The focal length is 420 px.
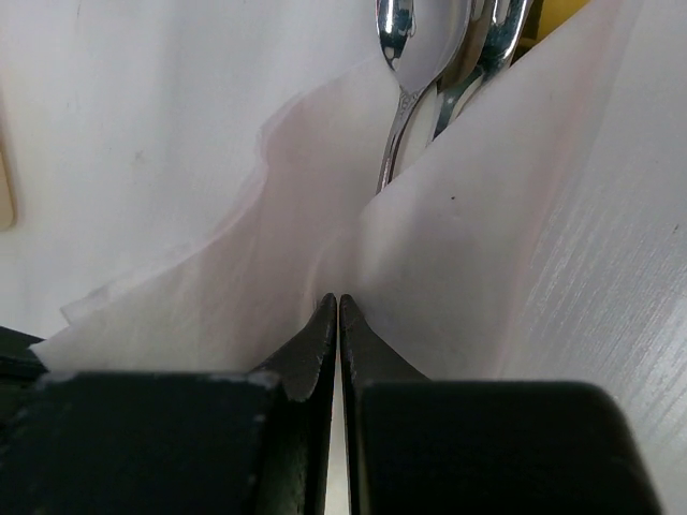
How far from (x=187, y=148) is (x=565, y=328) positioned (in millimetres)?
162

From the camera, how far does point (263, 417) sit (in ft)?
0.112

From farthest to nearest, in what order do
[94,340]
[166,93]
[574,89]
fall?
[166,93], [574,89], [94,340]

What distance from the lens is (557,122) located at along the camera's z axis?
111mm

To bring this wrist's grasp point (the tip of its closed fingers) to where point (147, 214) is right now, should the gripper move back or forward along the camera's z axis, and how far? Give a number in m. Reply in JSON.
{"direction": "forward", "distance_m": 0.052}

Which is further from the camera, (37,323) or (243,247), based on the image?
(37,323)

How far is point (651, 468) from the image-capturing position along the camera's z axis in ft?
0.379

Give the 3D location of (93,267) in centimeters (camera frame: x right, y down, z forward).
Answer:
(-13.7, 0.6, 22.8)

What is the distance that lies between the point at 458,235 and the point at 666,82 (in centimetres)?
6.3

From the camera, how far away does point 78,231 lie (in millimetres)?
230

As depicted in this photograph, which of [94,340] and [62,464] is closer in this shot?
[62,464]

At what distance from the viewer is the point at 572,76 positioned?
0.356 feet

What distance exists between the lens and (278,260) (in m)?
0.162

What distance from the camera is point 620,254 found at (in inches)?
4.42

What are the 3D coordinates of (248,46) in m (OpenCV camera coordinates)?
(-0.037, -0.081, 0.161)

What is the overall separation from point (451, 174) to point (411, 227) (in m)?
0.020

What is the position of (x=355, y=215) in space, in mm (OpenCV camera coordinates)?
(4, -14, 146)

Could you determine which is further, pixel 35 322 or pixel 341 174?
pixel 35 322

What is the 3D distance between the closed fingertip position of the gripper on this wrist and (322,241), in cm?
2.4

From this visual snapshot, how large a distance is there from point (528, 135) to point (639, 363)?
0.226 ft

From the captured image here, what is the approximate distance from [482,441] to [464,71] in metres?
0.115

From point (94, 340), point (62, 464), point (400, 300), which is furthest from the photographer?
point (400, 300)

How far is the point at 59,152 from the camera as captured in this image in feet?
0.752

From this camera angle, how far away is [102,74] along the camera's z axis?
0.204 m

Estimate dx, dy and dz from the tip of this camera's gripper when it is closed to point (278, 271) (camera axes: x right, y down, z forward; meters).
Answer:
(-0.023, -0.012, 0.014)

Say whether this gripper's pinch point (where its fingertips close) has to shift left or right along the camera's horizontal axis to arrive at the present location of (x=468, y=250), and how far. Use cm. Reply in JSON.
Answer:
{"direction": "right", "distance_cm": 4.0}

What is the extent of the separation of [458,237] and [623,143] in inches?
1.91
